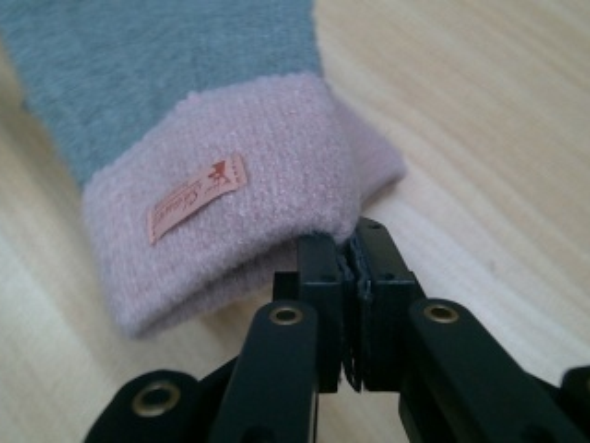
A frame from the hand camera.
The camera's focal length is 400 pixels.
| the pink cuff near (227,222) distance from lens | 9.4 cm |
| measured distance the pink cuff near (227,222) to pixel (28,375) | 10.9 cm |
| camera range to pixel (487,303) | 16.2 cm |
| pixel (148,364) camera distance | 14.6 cm |
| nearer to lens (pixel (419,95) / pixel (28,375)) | pixel (28,375) |
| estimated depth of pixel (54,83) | 13.7 cm |
